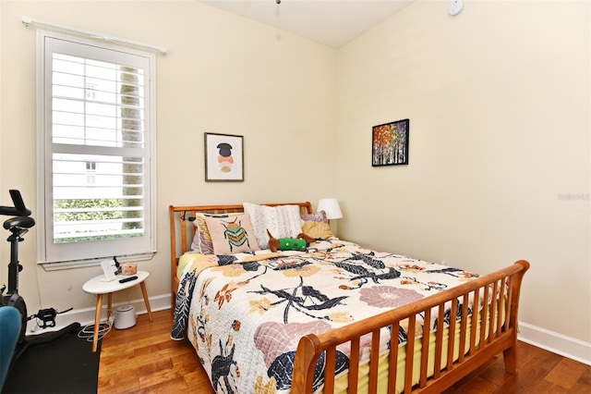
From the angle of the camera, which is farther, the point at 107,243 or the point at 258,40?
the point at 258,40

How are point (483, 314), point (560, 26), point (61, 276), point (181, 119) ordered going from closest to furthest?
point (483, 314)
point (560, 26)
point (61, 276)
point (181, 119)

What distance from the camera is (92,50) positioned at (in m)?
2.52

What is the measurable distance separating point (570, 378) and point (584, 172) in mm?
1310

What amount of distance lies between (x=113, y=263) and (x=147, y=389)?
3.78 feet

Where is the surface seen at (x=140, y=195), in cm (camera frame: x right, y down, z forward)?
(-140, -1, 272)

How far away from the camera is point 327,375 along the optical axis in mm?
1027

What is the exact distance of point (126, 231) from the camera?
2.66 m

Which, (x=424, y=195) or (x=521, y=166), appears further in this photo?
(x=424, y=195)

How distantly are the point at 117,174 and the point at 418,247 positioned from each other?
2.89 m

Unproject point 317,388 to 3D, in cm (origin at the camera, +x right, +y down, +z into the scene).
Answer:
(7, 66, 103)

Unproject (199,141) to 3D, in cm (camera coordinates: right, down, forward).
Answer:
(-98, -56, 303)

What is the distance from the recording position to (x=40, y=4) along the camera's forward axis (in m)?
2.35

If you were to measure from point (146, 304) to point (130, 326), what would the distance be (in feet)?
0.65

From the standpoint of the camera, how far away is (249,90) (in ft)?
10.9

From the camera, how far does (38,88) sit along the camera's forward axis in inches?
91.2

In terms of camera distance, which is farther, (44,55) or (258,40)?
(258,40)

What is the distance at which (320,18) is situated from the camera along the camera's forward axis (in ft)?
10.7

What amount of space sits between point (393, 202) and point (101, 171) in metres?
2.81

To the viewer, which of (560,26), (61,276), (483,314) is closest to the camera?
(483,314)

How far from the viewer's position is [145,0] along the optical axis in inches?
107

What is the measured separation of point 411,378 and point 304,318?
1.71ft

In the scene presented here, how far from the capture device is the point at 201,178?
3064 mm
